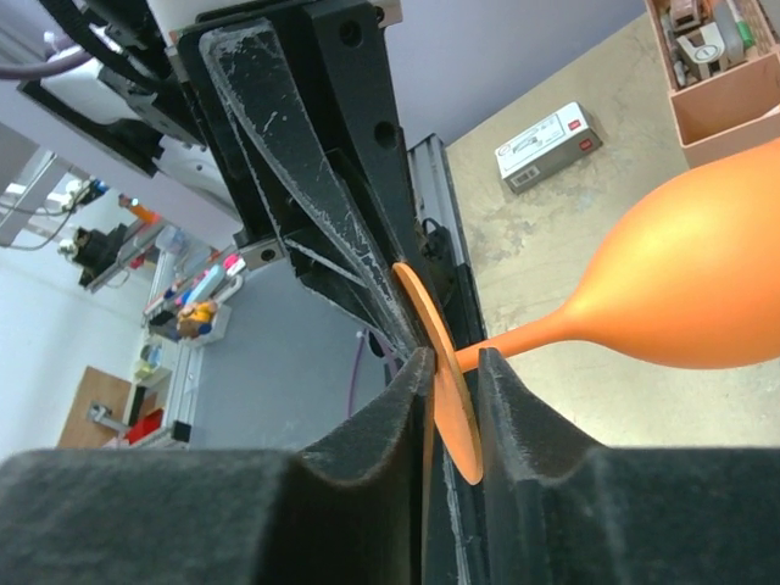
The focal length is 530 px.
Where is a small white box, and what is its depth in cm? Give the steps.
Pixel: (557, 140)
Edges: (501, 173), (589, 122)
Size in pixels = sqrt((589 - 501)**2 + (173 - 122)**2) = 102 px
Real size ~ 11.0 cm
Distance = focal length * real size / size in pixels = 530 * 11.0 / 102 = 57.2 cm
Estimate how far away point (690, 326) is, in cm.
15.5
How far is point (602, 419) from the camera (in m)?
0.45
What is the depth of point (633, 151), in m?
0.56
